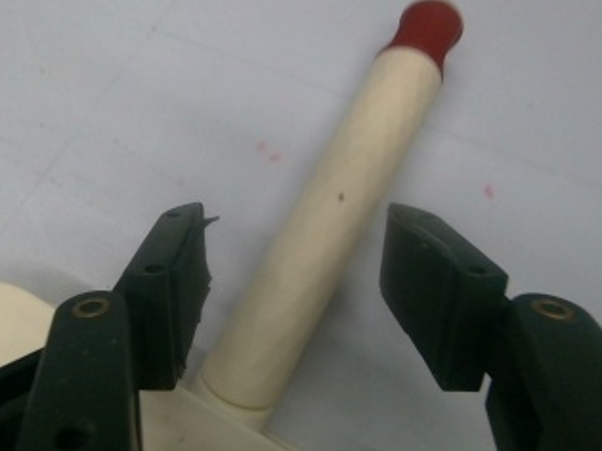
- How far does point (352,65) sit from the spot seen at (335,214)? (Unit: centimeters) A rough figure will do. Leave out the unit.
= 7
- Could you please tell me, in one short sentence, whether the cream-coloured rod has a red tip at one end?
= Yes, the cream-coloured rod has a red tip at its upper end.
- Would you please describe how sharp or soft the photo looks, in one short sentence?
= The photo looks rather soft and slightly blurry, with little fine detail.
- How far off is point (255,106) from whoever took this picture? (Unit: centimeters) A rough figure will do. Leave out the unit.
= 14
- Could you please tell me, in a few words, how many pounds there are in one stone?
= 14 pounds
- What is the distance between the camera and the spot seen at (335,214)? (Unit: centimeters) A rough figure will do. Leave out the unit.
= 12
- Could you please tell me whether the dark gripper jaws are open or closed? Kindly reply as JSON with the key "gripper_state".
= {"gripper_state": "open"}
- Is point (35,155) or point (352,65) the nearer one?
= point (35,155)
